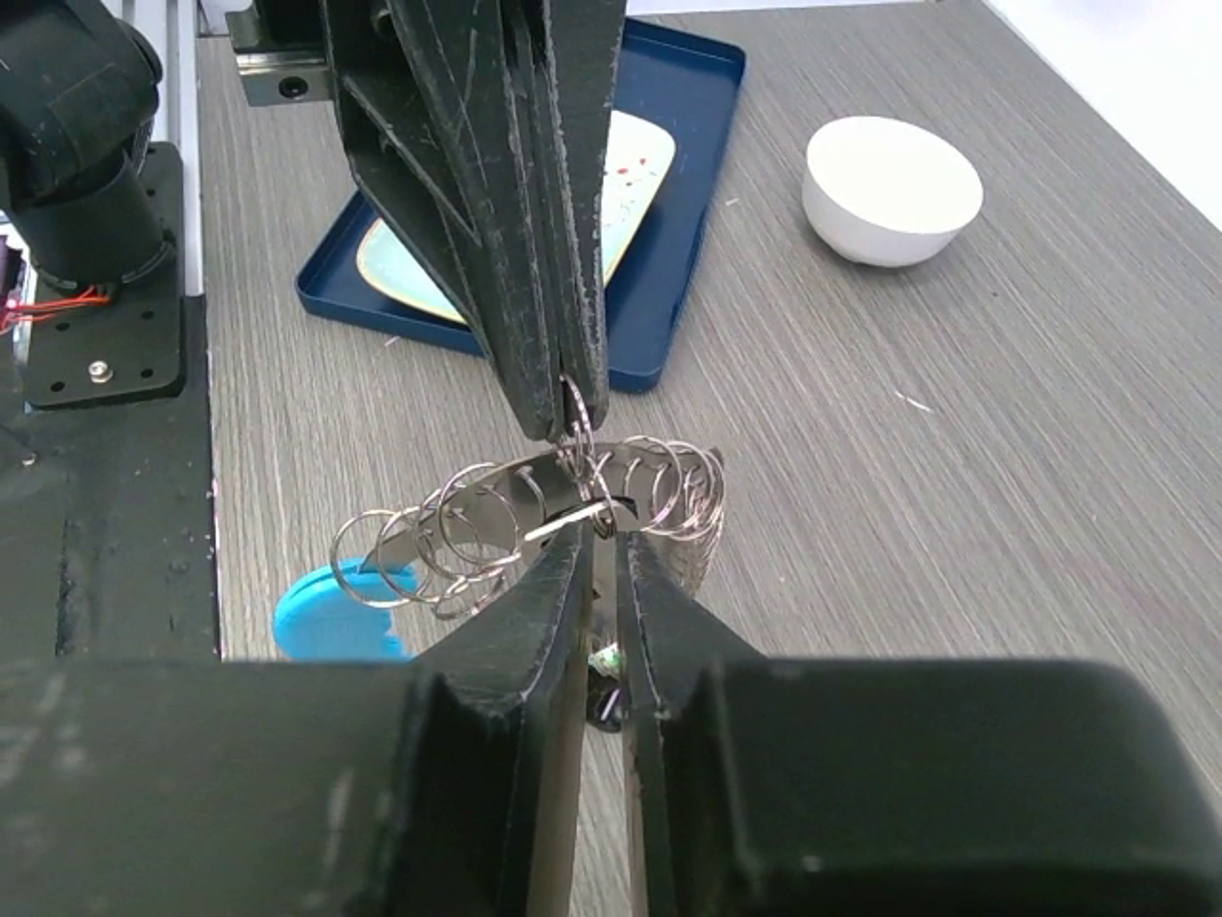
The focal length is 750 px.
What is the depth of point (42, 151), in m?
0.30
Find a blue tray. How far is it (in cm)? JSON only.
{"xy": [680, 77], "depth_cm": 57.8}
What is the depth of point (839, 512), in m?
0.38
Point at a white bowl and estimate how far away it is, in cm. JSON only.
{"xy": [892, 191], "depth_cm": 49.0}
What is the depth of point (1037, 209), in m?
0.54
